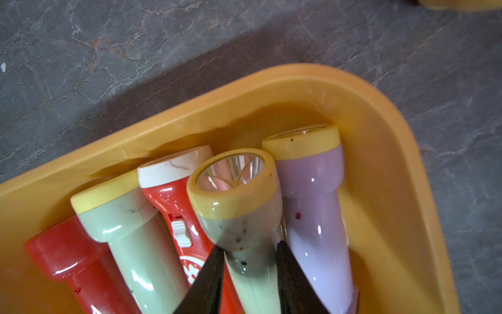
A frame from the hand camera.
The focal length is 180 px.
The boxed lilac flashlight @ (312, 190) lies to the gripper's right.
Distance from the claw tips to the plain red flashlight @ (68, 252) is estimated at 11.9 centimeters.
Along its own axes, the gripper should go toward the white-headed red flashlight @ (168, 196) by 4.7 centimeters to the left and 2.2 centimeters up.
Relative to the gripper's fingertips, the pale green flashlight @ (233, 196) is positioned 0.7 centimeters to the left, 4.1 centimeters up and 0.5 centimeters back.
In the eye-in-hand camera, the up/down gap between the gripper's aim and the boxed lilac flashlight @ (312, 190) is 2.9 centimeters up.
